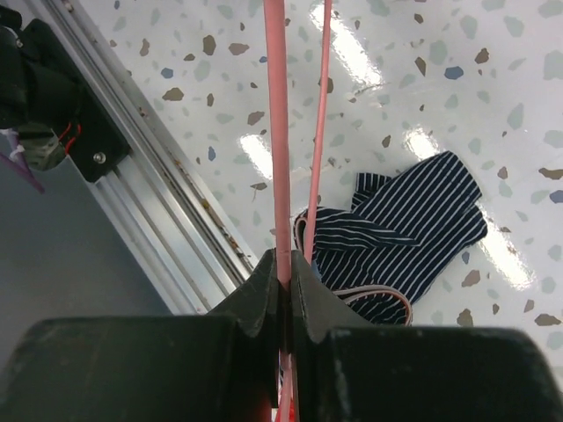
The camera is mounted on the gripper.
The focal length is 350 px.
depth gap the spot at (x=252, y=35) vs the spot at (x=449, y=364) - 12.8 inches
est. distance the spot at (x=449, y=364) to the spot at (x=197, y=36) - 16.3 inches
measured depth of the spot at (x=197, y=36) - 14.6 inches
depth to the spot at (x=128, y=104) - 15.9 inches
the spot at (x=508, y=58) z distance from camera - 11.9 inches
